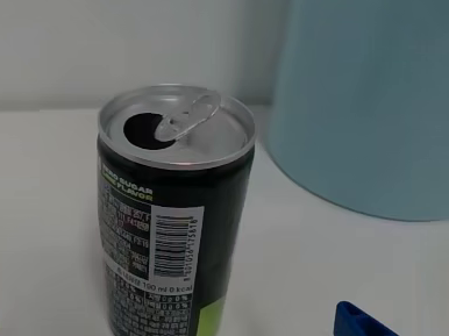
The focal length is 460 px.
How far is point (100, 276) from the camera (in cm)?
23.2
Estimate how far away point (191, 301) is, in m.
0.171
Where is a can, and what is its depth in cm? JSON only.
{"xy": [172, 184], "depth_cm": 13.6}
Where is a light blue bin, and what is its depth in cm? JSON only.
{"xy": [362, 97], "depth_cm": 24.3}
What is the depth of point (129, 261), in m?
0.162
